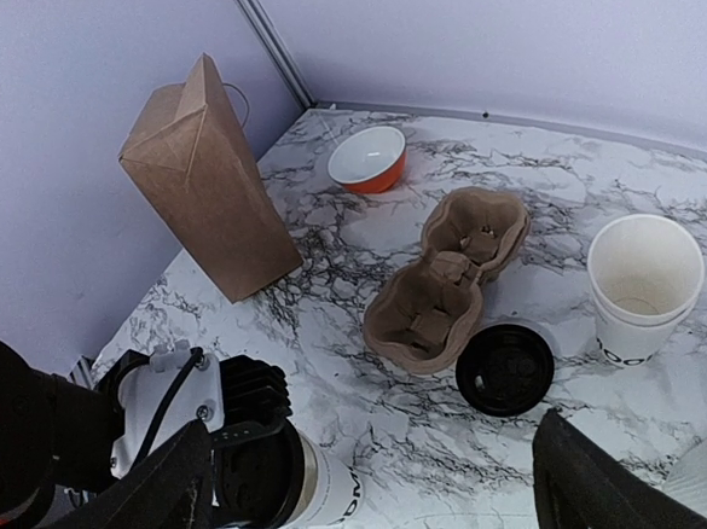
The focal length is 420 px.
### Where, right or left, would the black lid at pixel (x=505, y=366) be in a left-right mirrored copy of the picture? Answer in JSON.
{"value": "left"}

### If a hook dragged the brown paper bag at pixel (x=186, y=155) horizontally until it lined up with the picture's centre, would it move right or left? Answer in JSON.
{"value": "right"}

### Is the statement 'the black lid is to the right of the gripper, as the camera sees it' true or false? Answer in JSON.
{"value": "true"}

